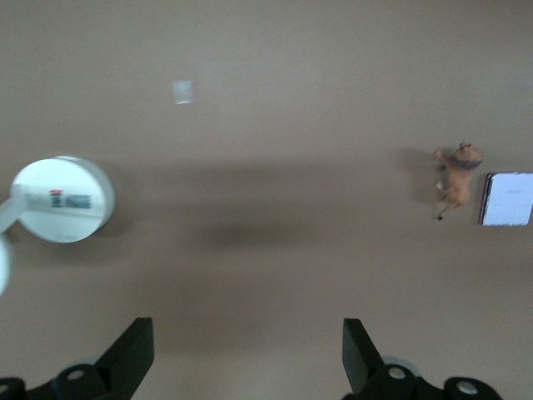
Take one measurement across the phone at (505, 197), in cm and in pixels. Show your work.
True size: about 9.0 cm
Edge pixels: (505, 172), (505, 226)
Size in the image = 226 - 172 = 54 px
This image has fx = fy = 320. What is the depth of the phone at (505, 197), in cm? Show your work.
Distance = focal length * true size / size in the image = 320 * 9.0 / 54 = 53.3 cm
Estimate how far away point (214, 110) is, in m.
0.451
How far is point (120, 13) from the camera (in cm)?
41.0
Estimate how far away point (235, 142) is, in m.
0.465
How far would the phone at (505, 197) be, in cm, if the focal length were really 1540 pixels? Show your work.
Distance = focal length * true size / size in the image = 1540 * 9.0 / 54 = 256.7 cm
